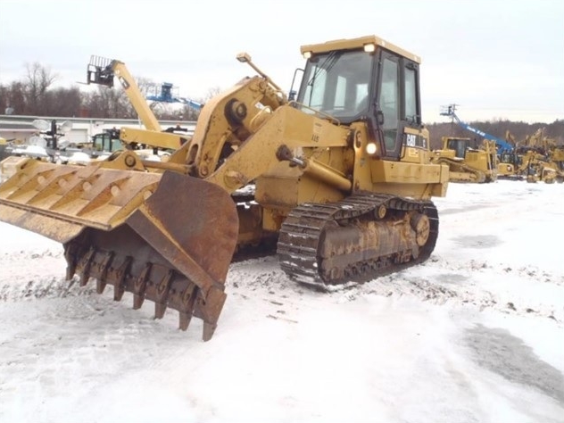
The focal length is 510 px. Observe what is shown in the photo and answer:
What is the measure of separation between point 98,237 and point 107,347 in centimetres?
137

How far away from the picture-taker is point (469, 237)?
1004 cm

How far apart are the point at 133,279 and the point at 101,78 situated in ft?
33.9

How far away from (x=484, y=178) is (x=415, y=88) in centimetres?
1940

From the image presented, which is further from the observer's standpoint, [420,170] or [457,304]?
[420,170]

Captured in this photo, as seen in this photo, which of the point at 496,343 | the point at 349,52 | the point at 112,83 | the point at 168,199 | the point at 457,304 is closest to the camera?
the point at 168,199

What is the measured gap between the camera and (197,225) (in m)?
3.81

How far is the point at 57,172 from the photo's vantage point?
14.9ft

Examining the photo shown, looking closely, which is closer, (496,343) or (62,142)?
(496,343)

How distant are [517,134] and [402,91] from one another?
74122 mm

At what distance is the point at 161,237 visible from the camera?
11.9 ft

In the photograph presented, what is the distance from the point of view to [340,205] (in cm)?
581

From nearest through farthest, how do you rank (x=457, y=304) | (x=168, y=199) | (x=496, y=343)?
(x=168, y=199) → (x=496, y=343) → (x=457, y=304)

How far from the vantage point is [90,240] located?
503cm

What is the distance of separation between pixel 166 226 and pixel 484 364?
268 cm

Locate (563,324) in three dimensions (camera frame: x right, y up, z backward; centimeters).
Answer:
(274, -110, -499)

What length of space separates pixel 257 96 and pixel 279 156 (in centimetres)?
62

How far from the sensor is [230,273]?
6146 millimetres

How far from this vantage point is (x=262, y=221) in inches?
268

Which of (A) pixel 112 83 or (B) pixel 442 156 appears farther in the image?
(B) pixel 442 156

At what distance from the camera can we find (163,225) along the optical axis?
3.63 meters

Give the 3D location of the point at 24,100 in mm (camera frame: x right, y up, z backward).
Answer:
(-27010, 11656, -53889)

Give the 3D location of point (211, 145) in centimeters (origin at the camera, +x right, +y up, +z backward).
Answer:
(-64, 61, -470)
